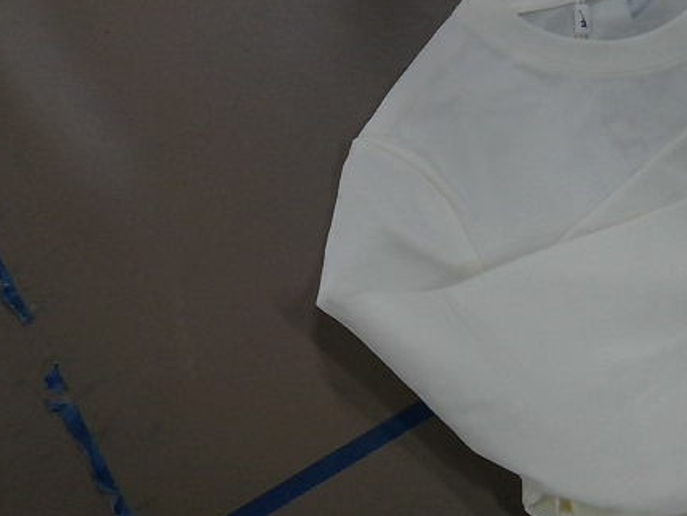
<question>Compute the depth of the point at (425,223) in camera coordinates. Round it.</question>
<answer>16 in.</answer>
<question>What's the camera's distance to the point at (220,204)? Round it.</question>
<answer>16 in.</answer>
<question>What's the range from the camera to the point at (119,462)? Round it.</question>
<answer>14 in.</answer>
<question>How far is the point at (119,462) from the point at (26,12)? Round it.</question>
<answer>11 in.</answer>
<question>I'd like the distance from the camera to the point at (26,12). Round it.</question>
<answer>18 in.</answer>
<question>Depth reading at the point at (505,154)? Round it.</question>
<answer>17 in.</answer>
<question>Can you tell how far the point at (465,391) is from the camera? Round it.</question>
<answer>14 in.</answer>
